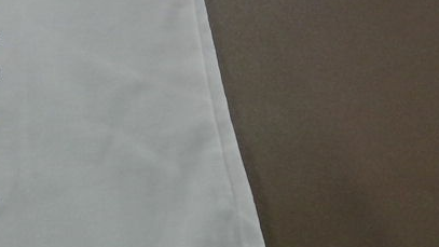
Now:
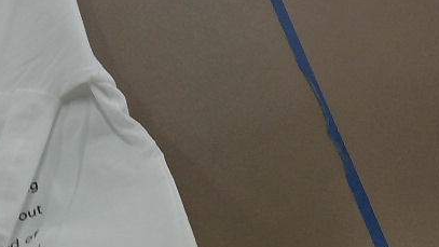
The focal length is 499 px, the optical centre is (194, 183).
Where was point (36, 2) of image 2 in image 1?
out of view
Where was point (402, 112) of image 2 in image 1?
out of view
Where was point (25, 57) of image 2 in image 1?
out of view
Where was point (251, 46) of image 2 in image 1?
out of view
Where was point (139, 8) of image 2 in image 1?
out of view
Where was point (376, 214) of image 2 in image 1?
out of view
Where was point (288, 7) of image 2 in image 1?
out of view
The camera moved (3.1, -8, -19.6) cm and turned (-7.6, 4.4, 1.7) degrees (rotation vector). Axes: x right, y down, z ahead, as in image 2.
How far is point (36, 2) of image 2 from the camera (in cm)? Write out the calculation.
Same point in image 1: out of view, so can't triangulate
Depth by eye ≈ 43.9 cm
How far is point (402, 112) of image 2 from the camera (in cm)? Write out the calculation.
Same point in image 1: out of view, so can't triangulate
Depth by eye ≈ 42.0 cm
